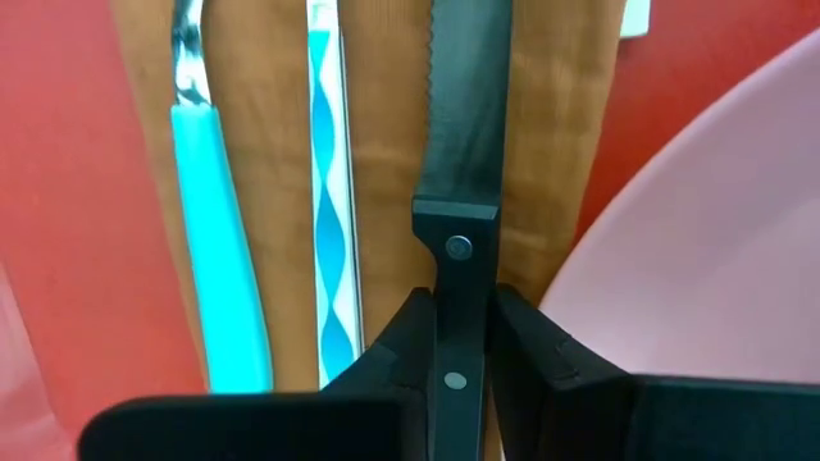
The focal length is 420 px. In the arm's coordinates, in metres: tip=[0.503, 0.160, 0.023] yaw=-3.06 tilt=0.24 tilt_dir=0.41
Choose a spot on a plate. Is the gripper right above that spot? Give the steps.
Plate: at (693, 256)
Spot straight below the gripper: (460, 292)
Error right in the picture ≈ 0.054 m
Error up in the picture ≈ 0.017 m
Picture right, in the arm's axes = (cos(yaw), sin(yaw)) = (cos(-3.06), sin(-3.06)) = (-0.997, -0.082)
Picture up, in the arm's axes = (-sin(yaw), cos(yaw)) = (0.082, -0.997)
Move = error right × picture right + error up × picture up = 0.054 × (-0.997, -0.082) + 0.017 × (0.082, -0.997) = (-0.052, -0.021) m
New position = tip + move = (0.503, 0.160) + (-0.052, -0.021) = (0.451, 0.139) m
Distance to move = √((-0.052)² + (-0.021)²) = 0.056 m
Lined up (within 0.02 m)? 0.056 ≥ 0.02, so no
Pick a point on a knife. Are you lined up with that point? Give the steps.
Knife: at (463, 141)
Spot straight below the gripper: (460, 292)
Error right in the picture ≈ -0.002 m
Error up in the picture ≈ 0.042 m
Picture right, in the arm's axes = (cos(yaw), sin(yaw)) = (cos(-3.06), sin(-3.06)) = (-0.997, -0.082)
Picture up, in the arm's axes = (-sin(yaw), cos(yaw)) = (0.082, -0.997)
Move = error right × picture right + error up × picture up = -0.002 × (-0.997, -0.082) + 0.042 × (0.082, -0.997) = (0.005, -0.042) m
New position = tip + move = (0.503, 0.160) + (0.005, -0.042) = (0.508, 0.118) m
Distance to move = √(0.005² + (-0.042)²) = 0.042 m
Lined up (within 0.02 m)? 0.042 ≥ 0.02, so no
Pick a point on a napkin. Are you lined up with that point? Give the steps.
Napkin: at (383, 128)
Spot straight below the gripper: (460, 292)
Error right in the picture ≈ -0.021 m
Error up in the picture ≈ 0.043 m
Picture right, in the arm's axes = (cos(yaw), sin(yaw)) = (cos(-3.06), sin(-3.06)) = (-0.997, -0.082)
Picture up, in the arm's axes = (-sin(yaw), cos(yaw)) = (0.082, -0.997)
Move = error right × picture right + error up × picture up = -0.021 × (-0.997, -0.082) + 0.043 × (0.082, -0.997) = (0.024, -0.041) m
New position = tip + move = (0.503, 0.160) + (0.024, -0.041) = (0.527, 0.119) m
Distance to move = √(0.024² + (-0.041)²) = 0.048 m
Lined up (within 0.02 m)? 0.048 ≥ 0.02, so no
